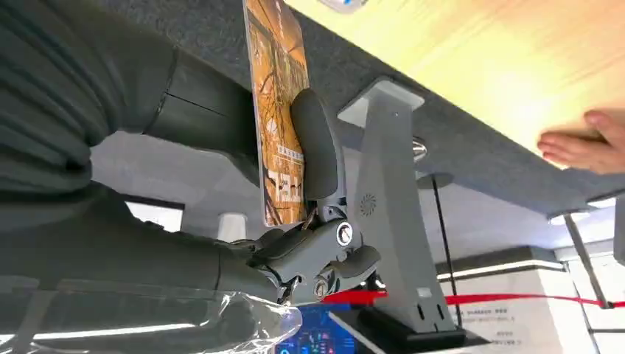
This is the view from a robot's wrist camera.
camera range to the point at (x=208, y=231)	3.59 meters
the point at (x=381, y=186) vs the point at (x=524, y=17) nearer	the point at (x=524, y=17)
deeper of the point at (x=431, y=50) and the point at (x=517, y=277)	the point at (x=517, y=277)
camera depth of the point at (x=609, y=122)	0.35 meters
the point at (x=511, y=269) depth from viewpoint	5.17 meters
